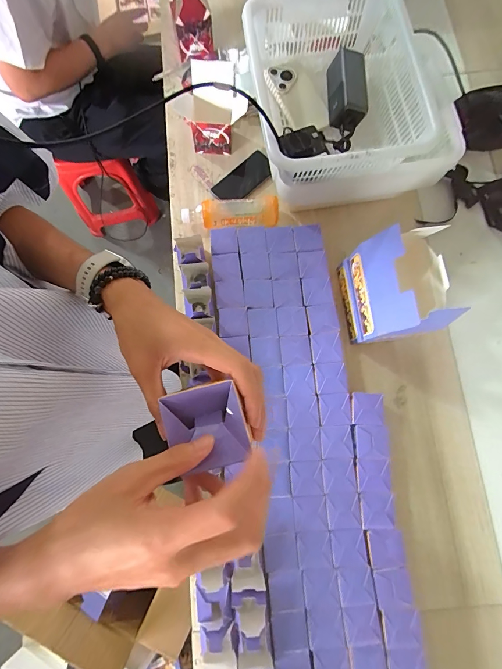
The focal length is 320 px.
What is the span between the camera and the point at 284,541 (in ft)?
2.005

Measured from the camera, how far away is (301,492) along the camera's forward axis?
628 millimetres

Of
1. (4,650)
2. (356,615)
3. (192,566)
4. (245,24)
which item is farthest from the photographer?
(4,650)

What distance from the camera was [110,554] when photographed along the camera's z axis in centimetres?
18.9

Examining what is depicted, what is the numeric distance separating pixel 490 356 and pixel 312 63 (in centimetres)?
72.6

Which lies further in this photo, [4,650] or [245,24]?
[4,650]

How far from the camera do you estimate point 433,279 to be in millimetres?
594

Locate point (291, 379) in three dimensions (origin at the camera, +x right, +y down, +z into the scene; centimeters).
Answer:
(7.8, 8.7, 65.9)

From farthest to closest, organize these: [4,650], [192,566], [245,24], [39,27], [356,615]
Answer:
[4,650]
[39,27]
[356,615]
[245,24]
[192,566]

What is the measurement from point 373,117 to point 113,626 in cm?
149.0

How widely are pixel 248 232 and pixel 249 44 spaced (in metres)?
0.319

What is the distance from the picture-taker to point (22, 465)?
0.279m

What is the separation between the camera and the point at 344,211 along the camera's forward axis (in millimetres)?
795

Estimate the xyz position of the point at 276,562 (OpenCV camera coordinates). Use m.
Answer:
(0.042, 0.405, 0.604)

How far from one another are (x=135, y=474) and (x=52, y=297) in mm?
184

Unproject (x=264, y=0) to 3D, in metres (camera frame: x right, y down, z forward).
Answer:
(0.023, -0.597, 0.553)

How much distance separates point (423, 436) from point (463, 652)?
0.365 m

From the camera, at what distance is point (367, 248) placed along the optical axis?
0.621m

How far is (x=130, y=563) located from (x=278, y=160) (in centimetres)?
52.0

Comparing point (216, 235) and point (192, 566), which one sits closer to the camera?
point (192, 566)

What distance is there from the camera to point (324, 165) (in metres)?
0.510

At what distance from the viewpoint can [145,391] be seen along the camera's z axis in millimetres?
257

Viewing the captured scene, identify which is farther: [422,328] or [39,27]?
[39,27]
